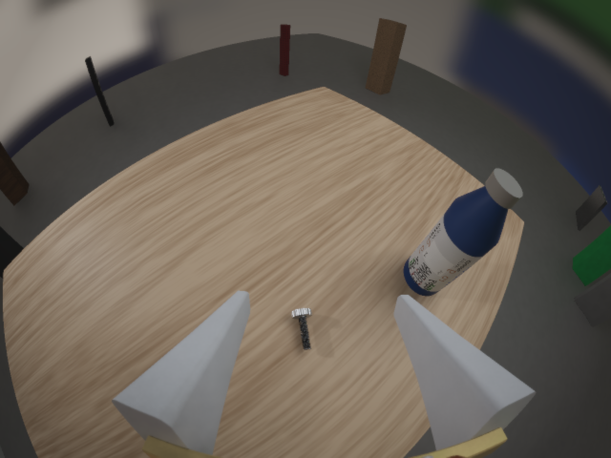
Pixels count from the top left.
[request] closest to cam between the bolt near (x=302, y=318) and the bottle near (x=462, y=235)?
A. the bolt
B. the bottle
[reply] B. the bottle
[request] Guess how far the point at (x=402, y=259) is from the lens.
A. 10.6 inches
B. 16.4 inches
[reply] A. 10.6 inches
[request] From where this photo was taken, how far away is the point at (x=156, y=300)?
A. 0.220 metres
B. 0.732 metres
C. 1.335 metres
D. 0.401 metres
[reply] A. 0.220 metres
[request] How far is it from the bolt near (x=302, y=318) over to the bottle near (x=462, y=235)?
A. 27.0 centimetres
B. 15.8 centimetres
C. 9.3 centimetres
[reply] B. 15.8 centimetres
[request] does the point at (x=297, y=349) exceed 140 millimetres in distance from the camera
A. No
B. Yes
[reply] B. Yes
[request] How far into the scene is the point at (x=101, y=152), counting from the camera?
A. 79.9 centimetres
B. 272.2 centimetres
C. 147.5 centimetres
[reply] C. 147.5 centimetres
